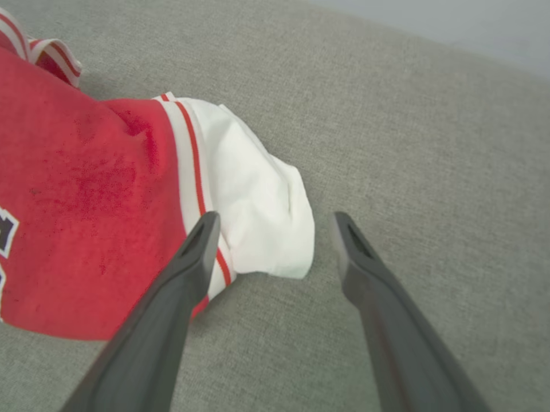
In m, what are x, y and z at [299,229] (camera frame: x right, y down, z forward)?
(0.013, 0.012, 0.148)

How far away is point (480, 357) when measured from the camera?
5.71 inches

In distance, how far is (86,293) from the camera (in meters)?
0.129

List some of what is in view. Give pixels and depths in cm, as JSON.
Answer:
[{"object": "garment", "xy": [50, 171], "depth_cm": 12.0}]

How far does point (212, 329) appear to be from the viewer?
0.486 feet

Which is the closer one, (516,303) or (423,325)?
(423,325)

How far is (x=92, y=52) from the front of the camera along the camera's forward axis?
0.224 metres

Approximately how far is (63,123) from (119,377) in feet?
0.370

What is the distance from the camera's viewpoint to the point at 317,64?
0.739 ft

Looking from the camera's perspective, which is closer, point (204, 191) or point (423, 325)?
point (423, 325)

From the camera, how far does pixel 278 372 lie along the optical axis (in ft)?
0.466

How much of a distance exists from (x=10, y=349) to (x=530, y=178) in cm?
34.0

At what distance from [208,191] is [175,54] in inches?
5.72

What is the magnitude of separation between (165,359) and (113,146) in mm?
101

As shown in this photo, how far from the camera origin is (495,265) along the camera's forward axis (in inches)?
6.42

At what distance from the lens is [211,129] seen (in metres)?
0.159

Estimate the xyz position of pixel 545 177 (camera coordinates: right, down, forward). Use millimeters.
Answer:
(189, -20, 189)

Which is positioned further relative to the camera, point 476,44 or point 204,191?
point 476,44
